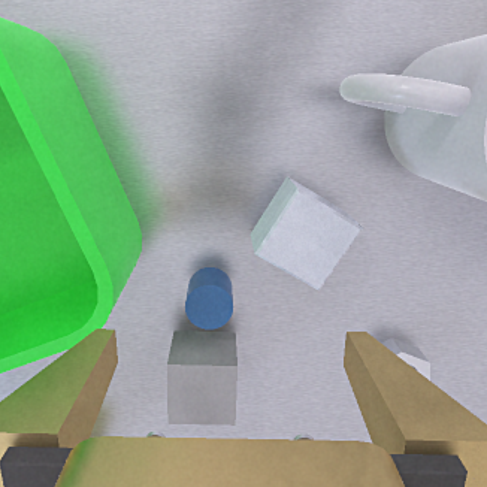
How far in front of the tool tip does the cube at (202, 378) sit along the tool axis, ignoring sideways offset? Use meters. 0.058 m.
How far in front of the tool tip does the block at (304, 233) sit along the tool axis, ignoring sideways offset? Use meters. 0.059 m.
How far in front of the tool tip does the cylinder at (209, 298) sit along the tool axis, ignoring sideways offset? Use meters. 0.069 m.
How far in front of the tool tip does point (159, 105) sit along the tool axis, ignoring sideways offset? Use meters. 0.097 m.
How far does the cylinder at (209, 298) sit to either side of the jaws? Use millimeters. 10 mm left.
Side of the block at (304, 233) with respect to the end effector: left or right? Right.
